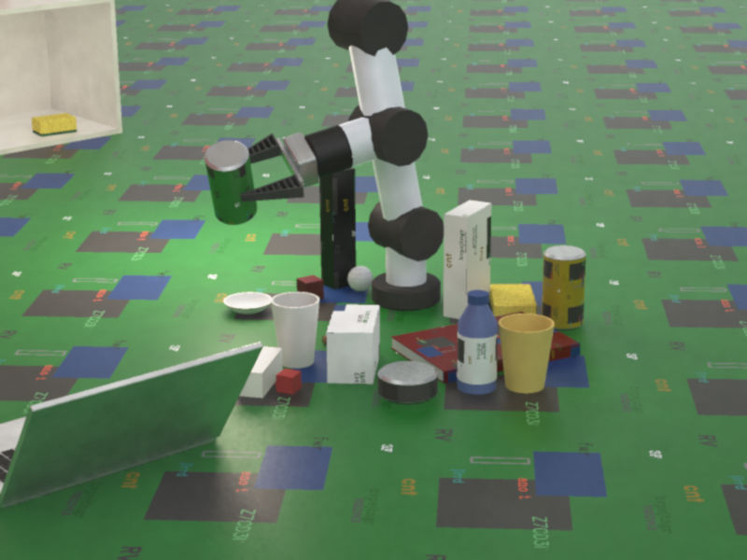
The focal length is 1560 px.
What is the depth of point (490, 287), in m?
2.563
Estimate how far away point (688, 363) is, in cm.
231.2
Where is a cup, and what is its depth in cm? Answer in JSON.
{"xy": [526, 350], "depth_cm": 217.9}
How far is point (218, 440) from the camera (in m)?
2.064
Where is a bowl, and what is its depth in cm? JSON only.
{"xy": [247, 302], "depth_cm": 257.1}
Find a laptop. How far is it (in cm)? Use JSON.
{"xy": [120, 425], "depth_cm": 188.2}
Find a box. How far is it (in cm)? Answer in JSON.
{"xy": [353, 344], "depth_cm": 222.7}
